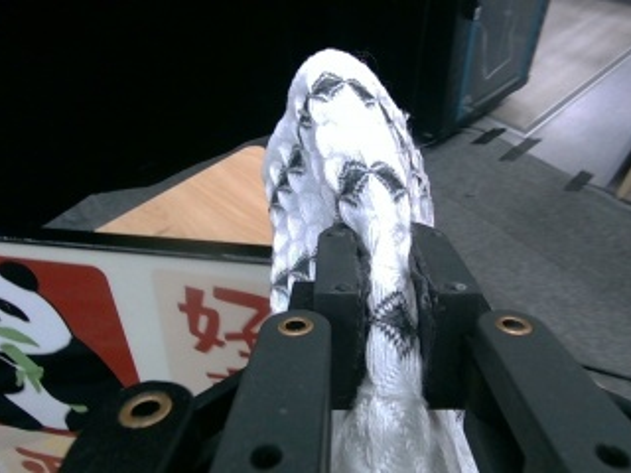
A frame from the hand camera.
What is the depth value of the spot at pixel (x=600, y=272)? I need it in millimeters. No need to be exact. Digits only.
1216
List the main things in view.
Gripper, patterned woven material, panda panel, tan board, floor
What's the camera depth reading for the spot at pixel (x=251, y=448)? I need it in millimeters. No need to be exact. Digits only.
50
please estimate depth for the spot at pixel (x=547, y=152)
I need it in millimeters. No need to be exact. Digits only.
1592
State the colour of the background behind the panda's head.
The background behind the panda's head is red.
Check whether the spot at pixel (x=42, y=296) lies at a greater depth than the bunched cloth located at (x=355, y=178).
Yes.
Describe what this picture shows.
A black gripper holds a folded piece of white woven material with dark markings, with a panda-decorated panel, a tan board and a grey floor behind it.
